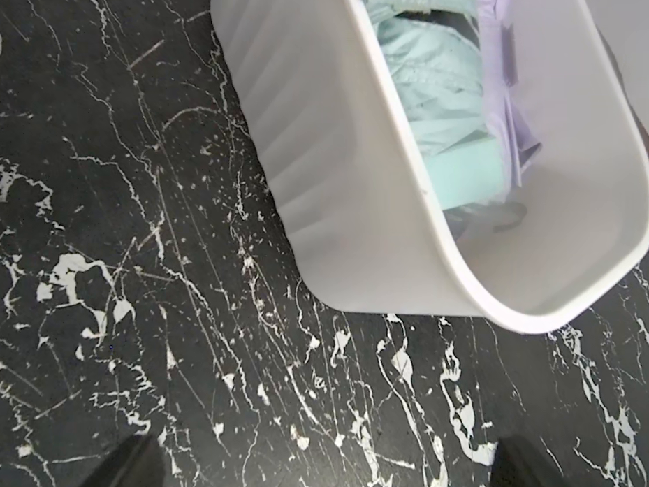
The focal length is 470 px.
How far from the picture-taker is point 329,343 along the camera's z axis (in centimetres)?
28.1

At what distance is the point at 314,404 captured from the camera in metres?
0.271

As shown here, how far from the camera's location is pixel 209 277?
252 mm

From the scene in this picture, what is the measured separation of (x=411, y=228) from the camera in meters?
0.169

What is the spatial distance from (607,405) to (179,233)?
373mm

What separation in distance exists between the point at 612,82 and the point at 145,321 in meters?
0.254

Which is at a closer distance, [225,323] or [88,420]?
[88,420]

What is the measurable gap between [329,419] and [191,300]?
10.0cm

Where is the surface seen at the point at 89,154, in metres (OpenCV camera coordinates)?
(-0.117, -0.042, 0.232)

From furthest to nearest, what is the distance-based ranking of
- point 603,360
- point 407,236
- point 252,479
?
point 603,360
point 252,479
point 407,236

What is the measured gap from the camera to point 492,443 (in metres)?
0.331

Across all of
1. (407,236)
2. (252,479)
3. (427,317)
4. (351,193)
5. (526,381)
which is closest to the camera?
(407,236)

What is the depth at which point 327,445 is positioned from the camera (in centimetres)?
27.1

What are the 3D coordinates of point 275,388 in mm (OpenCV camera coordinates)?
(-26, 71, 261)

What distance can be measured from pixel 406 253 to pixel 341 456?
0.475 feet

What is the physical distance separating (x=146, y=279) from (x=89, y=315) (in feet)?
0.094

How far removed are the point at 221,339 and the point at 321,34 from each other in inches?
5.99

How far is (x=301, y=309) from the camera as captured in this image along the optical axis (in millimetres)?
276

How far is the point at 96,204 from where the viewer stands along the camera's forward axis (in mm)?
230

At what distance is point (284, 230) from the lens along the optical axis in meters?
0.279

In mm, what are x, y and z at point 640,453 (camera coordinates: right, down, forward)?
(269, 165, 413)

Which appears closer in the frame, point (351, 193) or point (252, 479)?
point (351, 193)

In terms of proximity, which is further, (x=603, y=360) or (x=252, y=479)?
(x=603, y=360)
